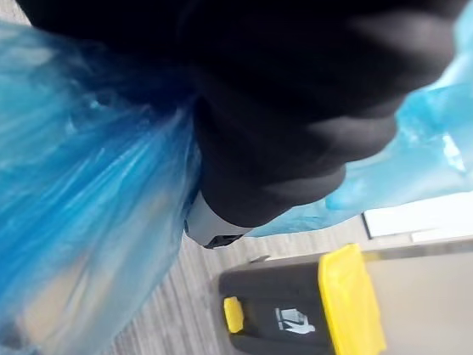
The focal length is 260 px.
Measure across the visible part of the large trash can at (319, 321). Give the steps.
Actual size ≈ 51.6 cm
Endpoints: (230, 338), (378, 311)
Size in pixels = √((378 − 230)² + (338 − 311)²) = 150 px
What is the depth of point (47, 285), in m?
0.101
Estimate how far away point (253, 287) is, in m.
0.865
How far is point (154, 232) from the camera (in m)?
0.124
